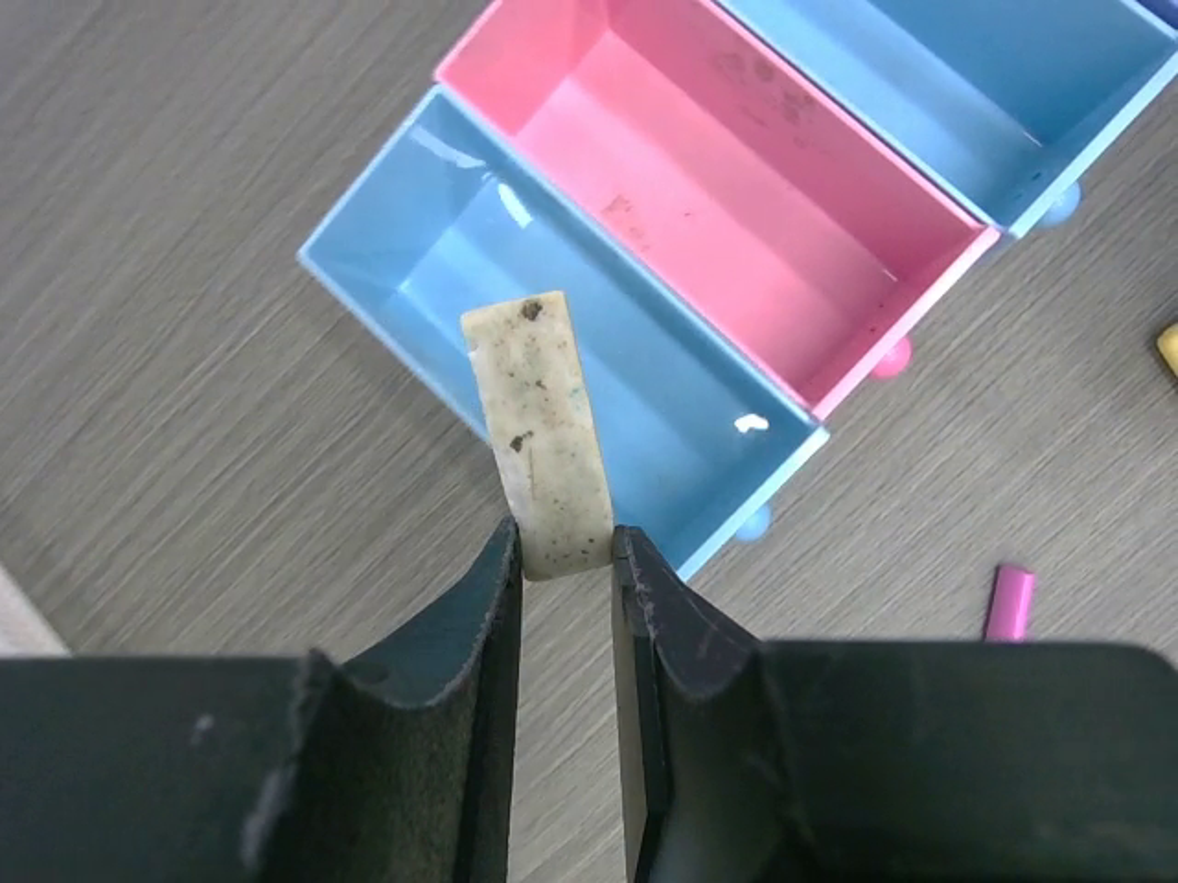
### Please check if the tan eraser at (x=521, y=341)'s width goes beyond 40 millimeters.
no

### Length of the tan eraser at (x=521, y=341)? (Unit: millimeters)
~54 millimeters

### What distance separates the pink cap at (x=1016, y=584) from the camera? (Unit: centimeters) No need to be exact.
~27 centimeters

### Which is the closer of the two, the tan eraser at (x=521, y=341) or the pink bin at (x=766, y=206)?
the tan eraser

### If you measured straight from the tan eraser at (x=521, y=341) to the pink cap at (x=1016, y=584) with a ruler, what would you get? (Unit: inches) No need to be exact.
~9 inches

